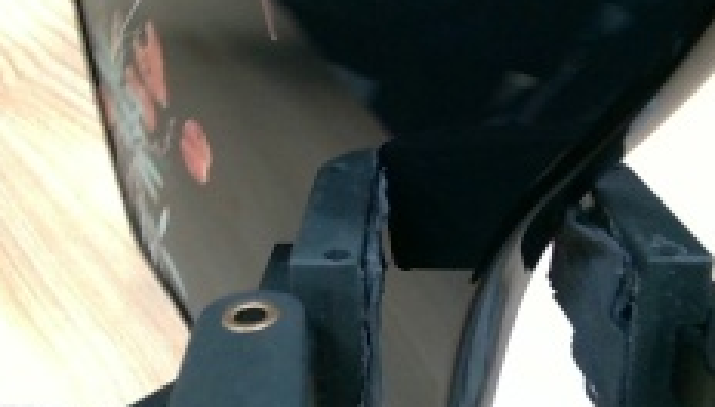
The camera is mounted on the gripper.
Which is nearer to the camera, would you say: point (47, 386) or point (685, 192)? point (47, 386)
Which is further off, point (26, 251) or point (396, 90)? point (26, 251)
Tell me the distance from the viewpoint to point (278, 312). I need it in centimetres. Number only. 7.0
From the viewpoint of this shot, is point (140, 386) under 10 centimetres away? no
